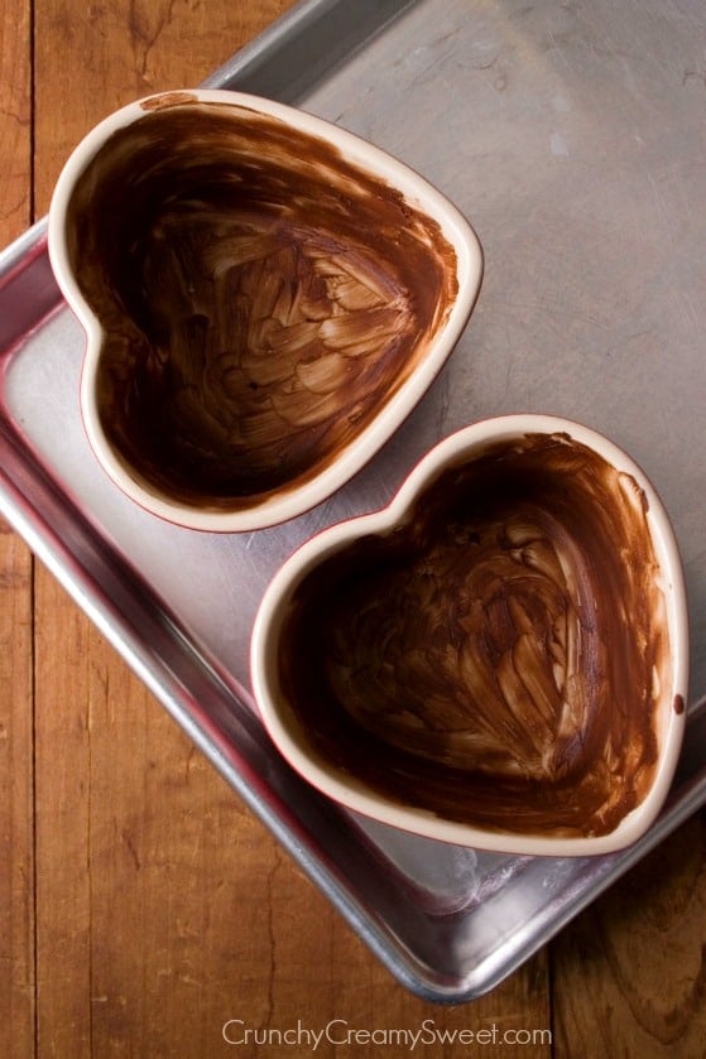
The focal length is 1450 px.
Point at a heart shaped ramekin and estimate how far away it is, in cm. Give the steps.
Pixel: (490, 646)
Endpoints: (305, 775), (668, 521)
Apparent span = sqrt((668 - 305)^2 + (775 - 521)^2) = 443 px
Actual span: about 10.3 cm
Distance from the camera = focal length * actual span / apparent span = 1450 * 10.3 / 443 = 33.7 cm
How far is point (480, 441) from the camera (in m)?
0.312
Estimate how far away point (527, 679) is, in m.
0.345
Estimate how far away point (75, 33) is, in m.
0.378
